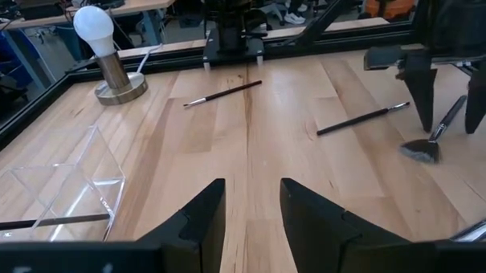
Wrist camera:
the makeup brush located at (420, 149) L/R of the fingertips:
Right.
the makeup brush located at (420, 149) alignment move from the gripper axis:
Right 197 millimetres; down 44 millimetres.
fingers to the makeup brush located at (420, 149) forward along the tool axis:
168 millimetres.
